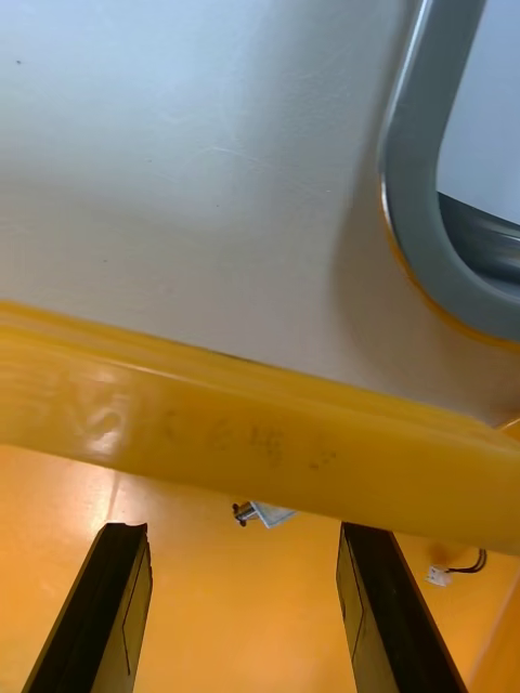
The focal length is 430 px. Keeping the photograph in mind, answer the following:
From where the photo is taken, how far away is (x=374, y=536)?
0.092 meters

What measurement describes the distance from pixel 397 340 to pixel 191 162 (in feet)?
0.249

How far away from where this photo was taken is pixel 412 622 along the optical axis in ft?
0.233

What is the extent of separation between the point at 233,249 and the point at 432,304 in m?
0.054

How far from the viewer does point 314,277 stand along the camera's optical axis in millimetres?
120

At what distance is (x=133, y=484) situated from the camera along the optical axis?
12.8cm

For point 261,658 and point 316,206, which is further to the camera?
point 261,658

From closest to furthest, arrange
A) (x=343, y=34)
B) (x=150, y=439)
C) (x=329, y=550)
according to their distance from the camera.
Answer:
(x=150, y=439) < (x=343, y=34) < (x=329, y=550)

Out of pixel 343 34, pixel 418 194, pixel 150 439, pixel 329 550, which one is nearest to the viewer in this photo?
pixel 150 439

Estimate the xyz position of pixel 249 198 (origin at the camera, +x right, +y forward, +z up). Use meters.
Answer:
(0.000, 0.115, 0.037)

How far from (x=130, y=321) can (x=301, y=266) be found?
5.1 centimetres

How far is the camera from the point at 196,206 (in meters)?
0.115

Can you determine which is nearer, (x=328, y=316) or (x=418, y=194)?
(x=418, y=194)

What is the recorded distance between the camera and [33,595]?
13.5cm

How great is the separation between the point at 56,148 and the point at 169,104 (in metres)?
0.032

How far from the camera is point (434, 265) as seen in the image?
0.089m

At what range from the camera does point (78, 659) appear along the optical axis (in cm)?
6.5

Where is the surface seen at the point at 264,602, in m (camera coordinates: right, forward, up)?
(0.005, 0.139, -0.088)

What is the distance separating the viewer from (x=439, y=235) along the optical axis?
3.47 inches

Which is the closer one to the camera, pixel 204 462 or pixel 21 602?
pixel 204 462

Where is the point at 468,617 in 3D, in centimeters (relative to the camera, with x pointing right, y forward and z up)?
(7.4, 14.2, -9.5)

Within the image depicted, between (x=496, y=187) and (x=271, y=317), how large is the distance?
0.070 m
